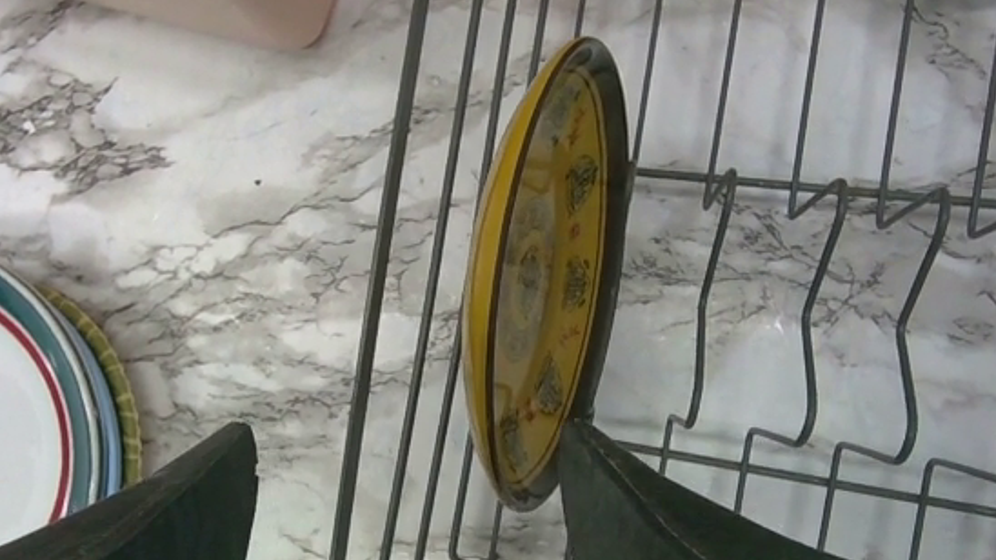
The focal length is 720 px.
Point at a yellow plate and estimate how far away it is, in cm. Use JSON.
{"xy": [551, 219], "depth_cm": 24.9}
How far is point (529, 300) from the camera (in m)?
0.243
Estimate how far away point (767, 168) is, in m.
0.293
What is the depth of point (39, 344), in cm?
32.5
